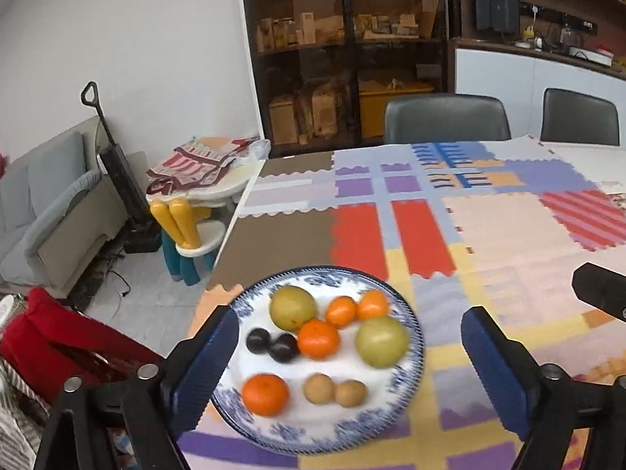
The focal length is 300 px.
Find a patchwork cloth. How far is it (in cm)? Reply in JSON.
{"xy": [494, 226], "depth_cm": 42.0}
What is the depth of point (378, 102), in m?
1.228
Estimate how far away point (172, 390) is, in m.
0.063
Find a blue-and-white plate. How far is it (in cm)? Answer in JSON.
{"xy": [305, 429], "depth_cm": 20.6}
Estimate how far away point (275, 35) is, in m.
1.119
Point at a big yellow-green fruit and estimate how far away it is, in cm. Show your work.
Position in the image: (291, 306)
Edge pixels: (273, 321), (309, 293)
Apparent size = sqrt((309 - 273)^2 + (321 - 293)^2) = 46 px
Physical size ≈ 4.5 cm
Depth = focal length * physical size / apparent size = 300 * 4.5 / 46 = 29.3 cm
